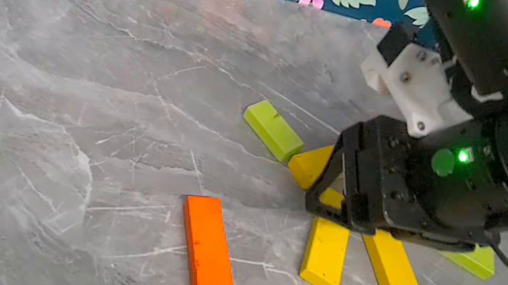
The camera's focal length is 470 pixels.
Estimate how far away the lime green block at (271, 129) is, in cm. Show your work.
Real size ≈ 6.3 cm
Endpoints: (252, 105), (293, 155)
Apparent size = √((293 − 252)² + (155 − 105)²) = 65 px
Depth = focal length × real size / apparent size = 470 × 6.3 / 65 = 45.6 cm
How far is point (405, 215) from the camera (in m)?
0.292
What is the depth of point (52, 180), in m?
0.372
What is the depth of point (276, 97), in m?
0.527
